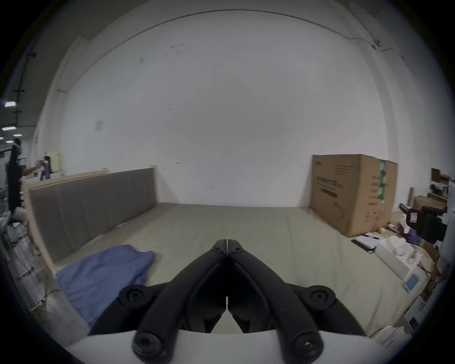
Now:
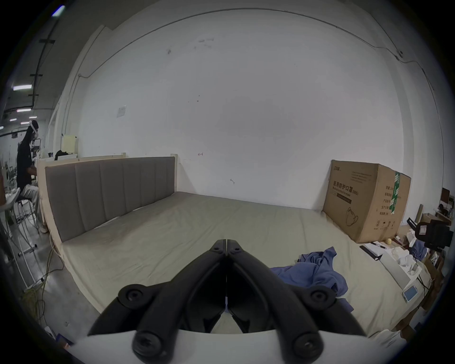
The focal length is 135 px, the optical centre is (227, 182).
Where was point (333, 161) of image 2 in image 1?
[313, 156]
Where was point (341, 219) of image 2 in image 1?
[329, 214]
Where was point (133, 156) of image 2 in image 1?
[114, 170]
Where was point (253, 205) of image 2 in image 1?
[237, 209]
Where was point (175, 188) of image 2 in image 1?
[157, 199]
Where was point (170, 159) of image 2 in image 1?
[149, 171]
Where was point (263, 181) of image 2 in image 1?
[244, 184]
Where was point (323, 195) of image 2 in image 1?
[307, 191]
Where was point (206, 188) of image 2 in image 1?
[188, 197]
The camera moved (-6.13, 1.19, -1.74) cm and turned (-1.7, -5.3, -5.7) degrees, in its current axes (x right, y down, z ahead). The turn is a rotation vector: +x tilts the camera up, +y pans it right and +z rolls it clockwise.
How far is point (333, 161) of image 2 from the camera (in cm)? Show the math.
Same point in image 1: (313, 156)
Lens distortion: too large to triangulate
Depth by eye ≈ 100.1 cm
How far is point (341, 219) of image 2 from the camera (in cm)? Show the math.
Same point in image 1: (329, 214)
Lens distortion: too large to triangulate
Depth by eye ≈ 75.6 cm
